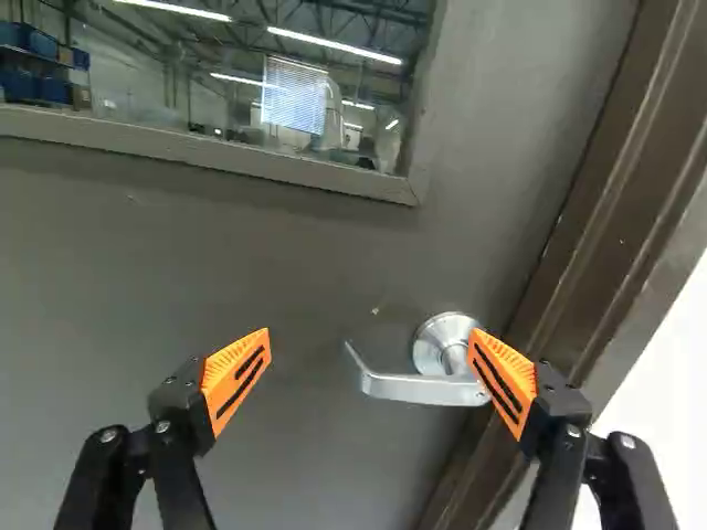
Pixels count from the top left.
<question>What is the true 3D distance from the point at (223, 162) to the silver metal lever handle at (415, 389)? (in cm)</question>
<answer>24.5</answer>
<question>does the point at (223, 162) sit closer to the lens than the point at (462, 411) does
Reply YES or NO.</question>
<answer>YES</answer>
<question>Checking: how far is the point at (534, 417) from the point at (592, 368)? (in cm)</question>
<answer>14.6</answer>
